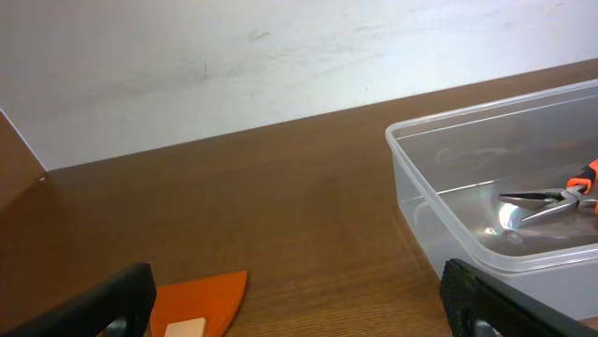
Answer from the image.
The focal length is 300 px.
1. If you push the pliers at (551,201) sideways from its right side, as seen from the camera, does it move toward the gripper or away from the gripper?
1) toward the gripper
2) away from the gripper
1
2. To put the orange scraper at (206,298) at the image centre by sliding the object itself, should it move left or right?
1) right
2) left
1
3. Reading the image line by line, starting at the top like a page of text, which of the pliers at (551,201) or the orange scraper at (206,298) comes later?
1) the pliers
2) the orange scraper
2
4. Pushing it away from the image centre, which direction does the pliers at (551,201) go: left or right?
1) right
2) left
1
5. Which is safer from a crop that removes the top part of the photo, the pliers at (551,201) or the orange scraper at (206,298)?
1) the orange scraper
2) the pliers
1
